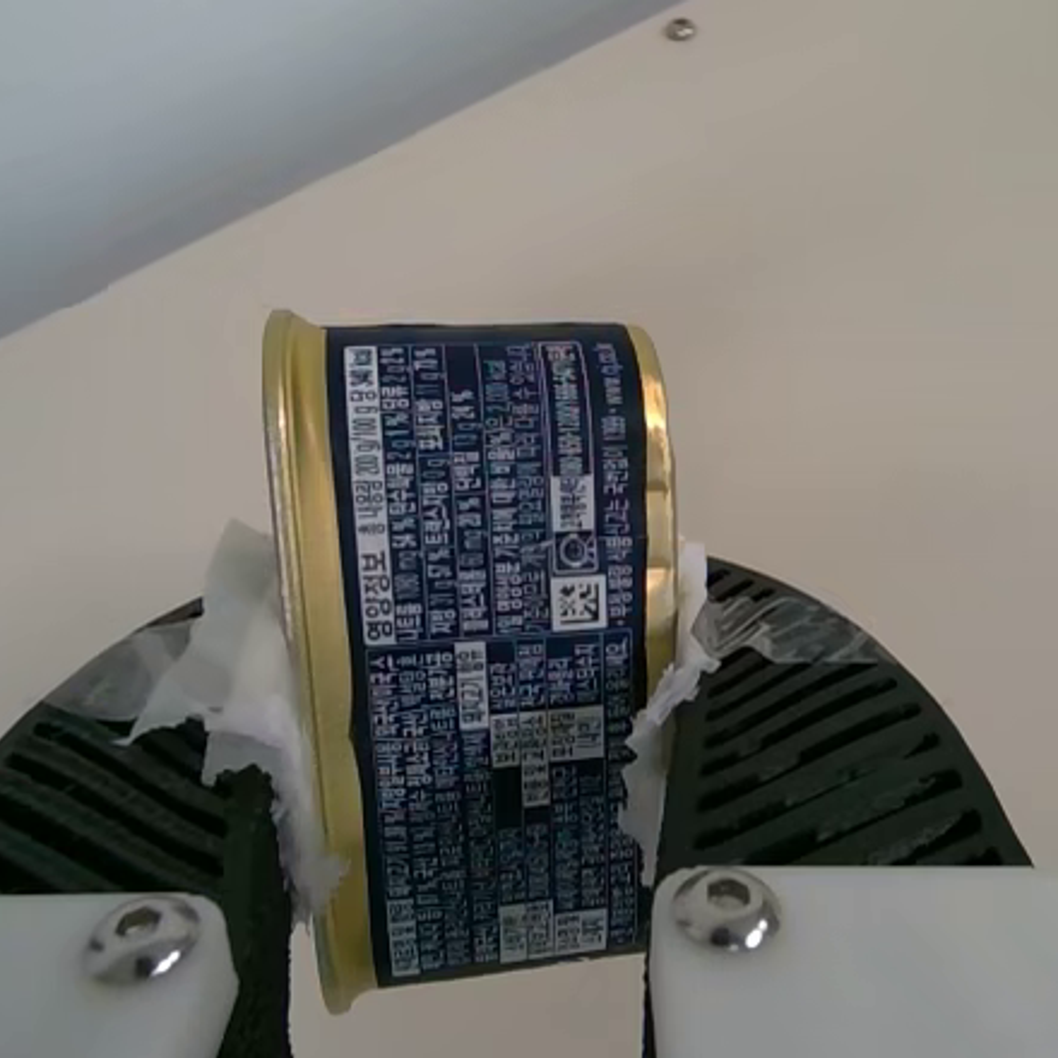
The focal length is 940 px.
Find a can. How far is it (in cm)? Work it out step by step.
Pixel: (477, 498)
Edge pixels: (456, 327), (520, 965)
Span in pixels = sqrt((520 - 456)**2 + (965 - 327)**2) = 641 px
True span ~ 7.9 cm
Depth = focal length * true span / span in pixels = 940 * 7.9 / 641 = 11.6 cm
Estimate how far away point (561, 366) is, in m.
0.11
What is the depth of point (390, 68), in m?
0.43
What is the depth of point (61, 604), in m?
0.32
